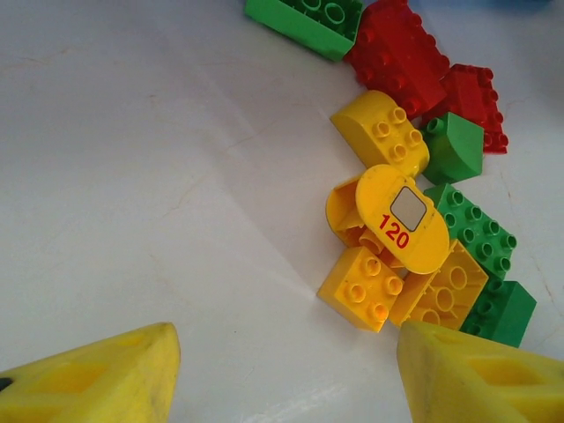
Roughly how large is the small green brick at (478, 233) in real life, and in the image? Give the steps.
Physical size ≈ 6.6 cm
Opposite edges: (430, 188), (511, 264)
Apparent size = √((511 − 430)² + (264 − 188)²) = 111 px
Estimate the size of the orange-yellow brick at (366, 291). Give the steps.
Physical size ≈ 3.4 cm
Opposite edges: (333, 269), (391, 307)
Apparent size = √((391 − 333)² + (307 − 269)²) = 69 px
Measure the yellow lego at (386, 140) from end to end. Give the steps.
Physical size ≈ 5.7 cm
Opposite edges: (355, 99), (414, 177)
Apparent size = √((414 − 355)² + (177 − 99)²) = 98 px
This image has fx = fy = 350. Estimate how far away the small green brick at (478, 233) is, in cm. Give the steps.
Distance from the camera = focal length × physical size ÷ apparent size = 350 × 6.6 ÷ 111 = 20.8 cm
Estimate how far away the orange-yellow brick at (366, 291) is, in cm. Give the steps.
Distance from the camera = focal length × physical size ÷ apparent size = 350 × 3.4 ÷ 69 = 17.2 cm
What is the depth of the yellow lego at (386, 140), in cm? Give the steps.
Distance from the camera = focal length × physical size ÷ apparent size = 350 × 5.7 ÷ 98 = 20.4 cm
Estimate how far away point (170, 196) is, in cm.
16.6
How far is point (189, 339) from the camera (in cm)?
15.7
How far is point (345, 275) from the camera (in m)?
0.17
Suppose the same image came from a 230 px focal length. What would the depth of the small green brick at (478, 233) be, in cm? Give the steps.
Distance from the camera = focal length × physical size ÷ apparent size = 230 × 6.6 ÷ 111 = 13.7 cm
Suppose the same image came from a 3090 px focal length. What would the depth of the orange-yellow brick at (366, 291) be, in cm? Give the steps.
Distance from the camera = focal length × physical size ÷ apparent size = 3090 × 3.4 ÷ 69 = 152.3 cm
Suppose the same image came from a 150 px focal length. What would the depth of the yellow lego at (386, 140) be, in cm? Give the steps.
Distance from the camera = focal length × physical size ÷ apparent size = 150 × 5.7 ÷ 98 = 8.7 cm
